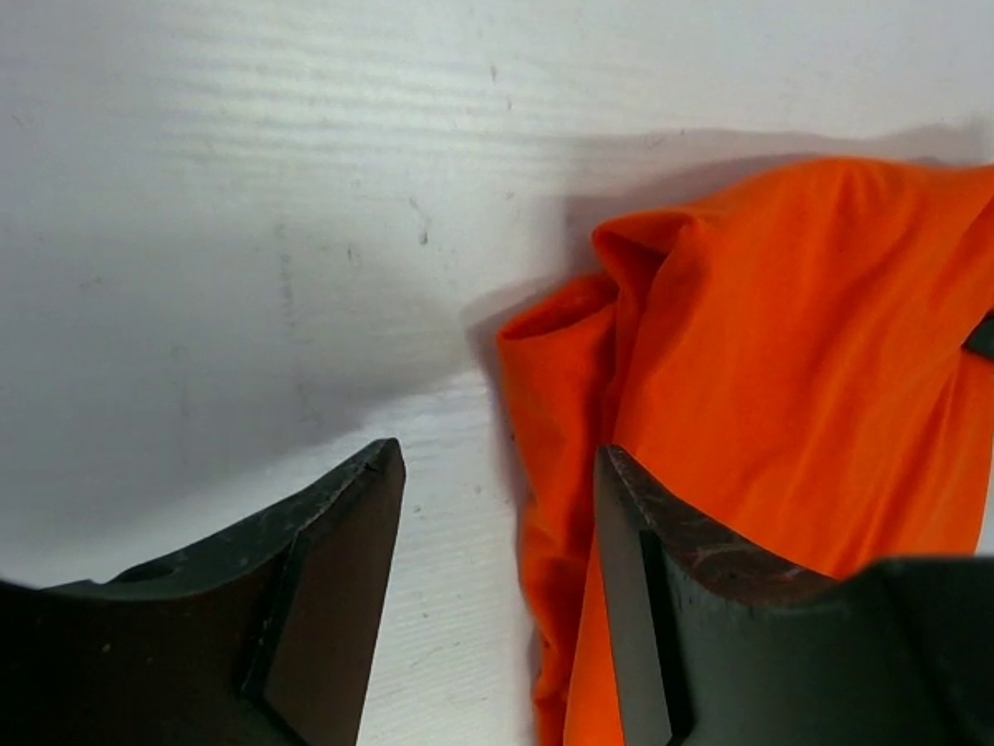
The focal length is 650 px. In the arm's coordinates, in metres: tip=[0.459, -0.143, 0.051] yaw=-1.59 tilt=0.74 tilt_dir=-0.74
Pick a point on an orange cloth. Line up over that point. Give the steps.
Orange cloth: pixel (767, 332)
Going straight down, the gripper lands at: (441, 415)
Gap right in the image ≈ 0.099 m
Gap up in the image ≈ 0.014 m
Image right, in the arm's axes = (cos(yaw), sin(yaw)) = (cos(-1.59), sin(-1.59)) = (-0.019, -1.000)
Image up, in the arm's axes = (-sin(yaw), cos(yaw)) = (1.000, -0.019)
Move = gap right · image right + gap up · image up = 0.099 · (-0.019, -1.000) + 0.014 · (1.000, -0.019) = (0.012, -0.099) m
New position = tip + move = (0.459, -0.143) + (0.012, -0.099) = (0.471, -0.242) m
Length of the move = √(0.012² + (-0.099)²) = 0.100 m
Lined up to begin with (within 0.02 m)? 0.100 ≥ 0.02, so no
